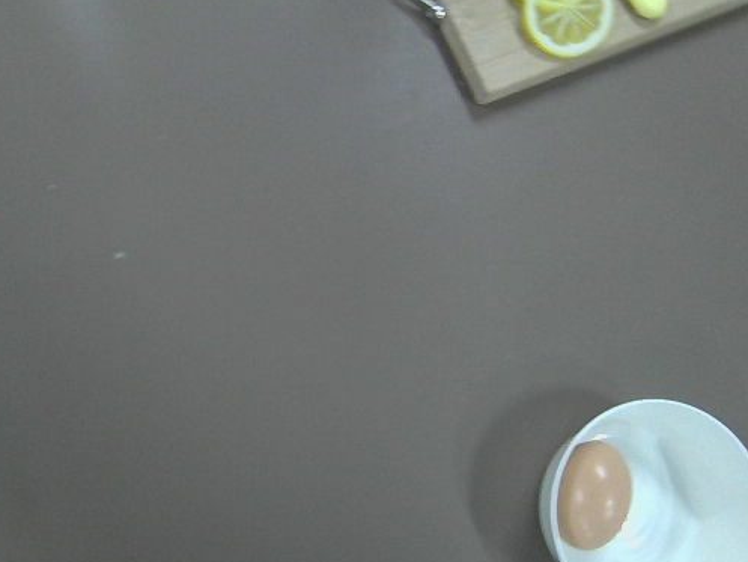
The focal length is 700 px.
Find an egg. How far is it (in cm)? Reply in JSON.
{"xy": [596, 481], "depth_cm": 37.0}
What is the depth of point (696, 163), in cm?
45.2
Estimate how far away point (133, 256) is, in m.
0.404
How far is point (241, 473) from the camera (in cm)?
38.9
